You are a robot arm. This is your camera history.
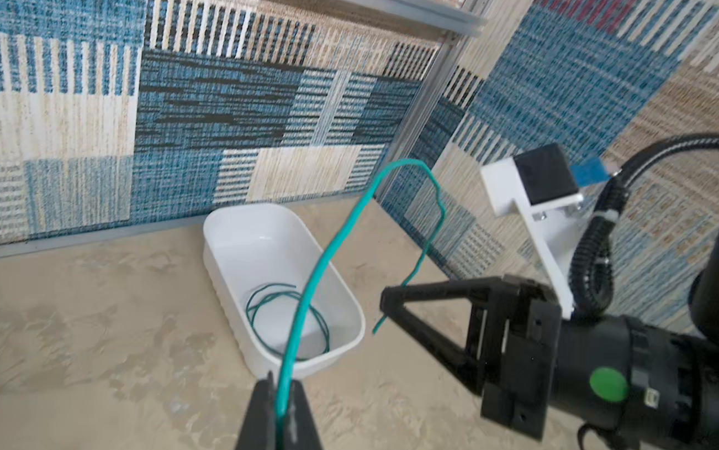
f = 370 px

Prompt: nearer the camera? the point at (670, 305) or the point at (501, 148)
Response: point at (670, 305)

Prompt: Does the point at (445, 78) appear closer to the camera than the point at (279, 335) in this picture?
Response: no

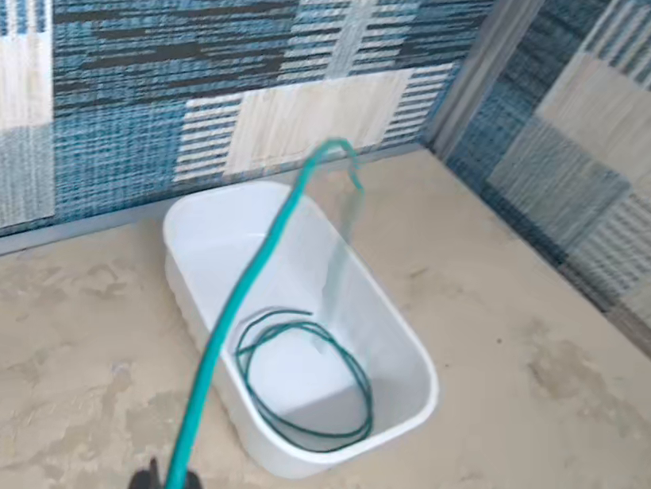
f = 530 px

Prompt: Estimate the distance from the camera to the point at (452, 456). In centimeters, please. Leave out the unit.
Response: 51

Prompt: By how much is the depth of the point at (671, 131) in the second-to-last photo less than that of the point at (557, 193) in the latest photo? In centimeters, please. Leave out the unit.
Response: 19

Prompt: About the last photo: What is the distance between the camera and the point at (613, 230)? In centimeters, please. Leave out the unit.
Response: 74

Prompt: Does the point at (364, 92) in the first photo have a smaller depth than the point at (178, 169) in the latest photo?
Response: no

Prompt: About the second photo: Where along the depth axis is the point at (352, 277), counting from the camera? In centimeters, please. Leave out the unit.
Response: 52

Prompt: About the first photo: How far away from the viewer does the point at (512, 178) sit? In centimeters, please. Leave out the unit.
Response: 25

